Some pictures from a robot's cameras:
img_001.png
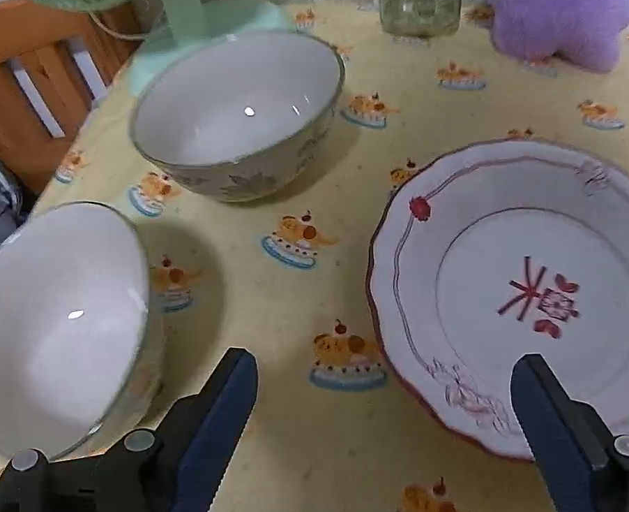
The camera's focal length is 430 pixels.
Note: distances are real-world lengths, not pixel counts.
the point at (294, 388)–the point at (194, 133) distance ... 17 cm
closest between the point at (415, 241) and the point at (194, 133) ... The point at (415, 241)
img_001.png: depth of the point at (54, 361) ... 21 cm
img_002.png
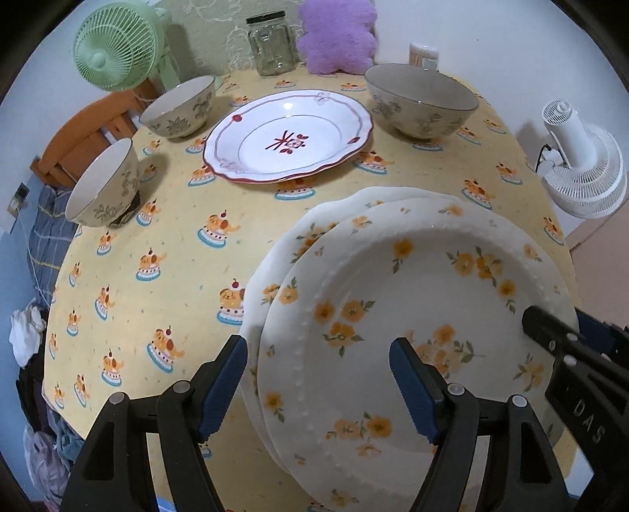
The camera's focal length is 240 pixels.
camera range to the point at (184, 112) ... 22 cm
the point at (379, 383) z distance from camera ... 12 cm
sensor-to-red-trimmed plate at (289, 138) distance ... 24 cm
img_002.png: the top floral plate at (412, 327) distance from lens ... 14 cm
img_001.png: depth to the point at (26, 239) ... 19 cm
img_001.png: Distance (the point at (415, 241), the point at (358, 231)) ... 5 cm
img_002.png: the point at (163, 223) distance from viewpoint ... 22 cm
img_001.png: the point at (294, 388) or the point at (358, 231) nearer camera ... The point at (294, 388)
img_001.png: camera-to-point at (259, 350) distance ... 21 cm
